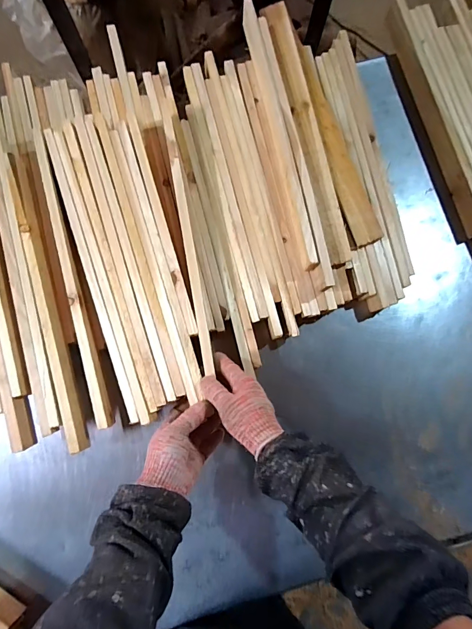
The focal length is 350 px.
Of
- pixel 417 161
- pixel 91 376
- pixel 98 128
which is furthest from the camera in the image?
pixel 417 161

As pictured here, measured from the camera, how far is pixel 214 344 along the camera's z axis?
605mm

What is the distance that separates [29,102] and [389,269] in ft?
2.354

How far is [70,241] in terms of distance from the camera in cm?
56.1

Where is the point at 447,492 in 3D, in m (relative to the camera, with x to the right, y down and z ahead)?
(0.368, 0.310, 0.614)

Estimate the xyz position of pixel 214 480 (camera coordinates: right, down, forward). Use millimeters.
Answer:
(-38, 285, 603)

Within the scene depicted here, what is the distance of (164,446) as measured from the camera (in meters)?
0.470

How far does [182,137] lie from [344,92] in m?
0.318

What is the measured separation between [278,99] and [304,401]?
0.534 metres

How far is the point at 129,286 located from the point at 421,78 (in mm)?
696

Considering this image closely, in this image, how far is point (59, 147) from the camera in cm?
58.3

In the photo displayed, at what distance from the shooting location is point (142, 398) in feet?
1.752

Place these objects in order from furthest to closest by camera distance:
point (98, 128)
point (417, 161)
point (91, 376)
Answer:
1. point (417, 161)
2. point (98, 128)
3. point (91, 376)

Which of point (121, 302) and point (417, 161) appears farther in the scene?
point (417, 161)

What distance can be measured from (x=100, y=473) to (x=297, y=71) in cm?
79.2

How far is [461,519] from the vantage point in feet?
1.983

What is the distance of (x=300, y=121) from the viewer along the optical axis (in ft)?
2.072

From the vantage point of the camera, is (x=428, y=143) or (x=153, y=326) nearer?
(x=153, y=326)

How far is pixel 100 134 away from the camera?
59.1 cm

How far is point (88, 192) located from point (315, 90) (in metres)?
0.457

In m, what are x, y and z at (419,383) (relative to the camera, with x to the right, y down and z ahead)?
(0.338, 0.128, 0.651)

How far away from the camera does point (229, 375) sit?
1.741 ft

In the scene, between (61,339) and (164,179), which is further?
(164,179)
